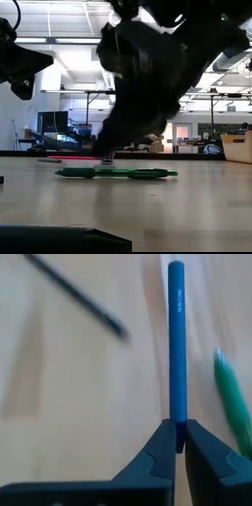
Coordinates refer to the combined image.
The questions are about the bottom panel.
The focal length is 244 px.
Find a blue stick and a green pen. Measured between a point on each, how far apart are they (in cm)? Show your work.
Blue stick: pixel (176, 344), depth ≈ 11.1 cm
Green pen: pixel (235, 407), depth ≈ 12.7 cm
Gap across the image ≈ 4.4 cm
Depth gap = 12.7 − 11.1 = 1.6 cm
Distance = √(gap across the image² + depth gap²) = √(4.4² + 1.6²) = 4.7 cm
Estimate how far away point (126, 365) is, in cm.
15.9
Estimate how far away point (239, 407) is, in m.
0.127
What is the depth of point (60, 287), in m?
0.197
